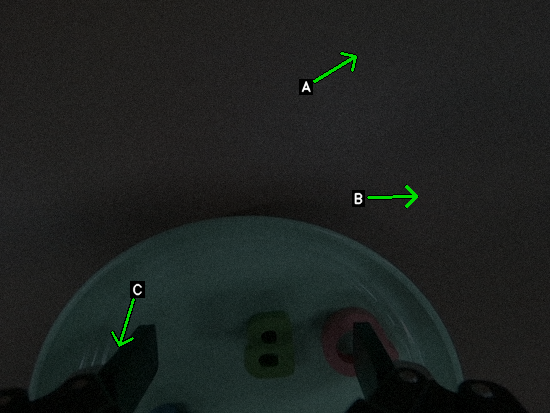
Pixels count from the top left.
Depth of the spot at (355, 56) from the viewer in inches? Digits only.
6.2
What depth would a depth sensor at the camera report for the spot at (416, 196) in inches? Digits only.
6.5
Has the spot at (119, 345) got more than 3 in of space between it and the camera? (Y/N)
Y.
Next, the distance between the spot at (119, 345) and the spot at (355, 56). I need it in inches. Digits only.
7.2
